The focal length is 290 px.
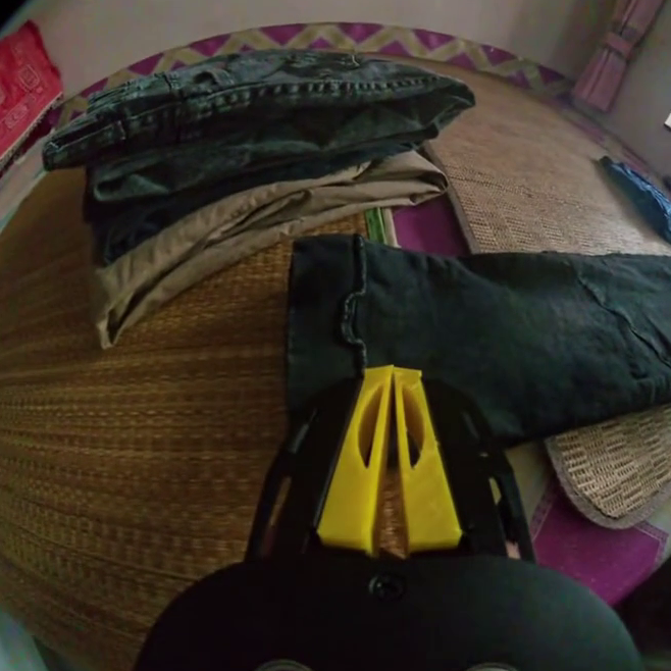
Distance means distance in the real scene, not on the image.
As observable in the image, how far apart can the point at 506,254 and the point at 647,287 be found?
33.9 cm

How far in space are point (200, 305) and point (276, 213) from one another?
0.132 m

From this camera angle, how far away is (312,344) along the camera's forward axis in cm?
23.2

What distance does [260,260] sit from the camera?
31.8 centimetres

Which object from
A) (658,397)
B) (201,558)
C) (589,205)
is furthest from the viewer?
(589,205)

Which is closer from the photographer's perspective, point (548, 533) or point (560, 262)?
point (548, 533)

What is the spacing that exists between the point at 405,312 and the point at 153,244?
0.264 meters

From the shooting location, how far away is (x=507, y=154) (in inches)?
20.99

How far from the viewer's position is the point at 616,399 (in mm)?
224

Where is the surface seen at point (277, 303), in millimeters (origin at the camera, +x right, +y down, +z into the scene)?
(-57, -32, 286)

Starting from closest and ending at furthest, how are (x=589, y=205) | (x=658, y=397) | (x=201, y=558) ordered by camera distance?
(x=201, y=558), (x=658, y=397), (x=589, y=205)

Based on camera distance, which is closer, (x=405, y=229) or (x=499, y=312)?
(x=499, y=312)

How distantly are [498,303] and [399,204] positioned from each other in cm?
19.4

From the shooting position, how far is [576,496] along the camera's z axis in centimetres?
17.7

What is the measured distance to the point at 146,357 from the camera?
0.263 m

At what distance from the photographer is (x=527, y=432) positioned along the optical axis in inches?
8.54

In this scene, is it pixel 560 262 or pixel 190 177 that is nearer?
pixel 190 177

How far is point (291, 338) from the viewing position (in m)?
0.230

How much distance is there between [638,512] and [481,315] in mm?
301

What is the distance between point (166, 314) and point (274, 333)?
5.04 inches

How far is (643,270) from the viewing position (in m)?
0.343

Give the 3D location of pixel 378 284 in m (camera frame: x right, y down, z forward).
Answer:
(0.039, -0.048, 0.263)

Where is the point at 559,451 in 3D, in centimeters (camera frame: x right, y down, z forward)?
(21.2, 11.0, 20.5)
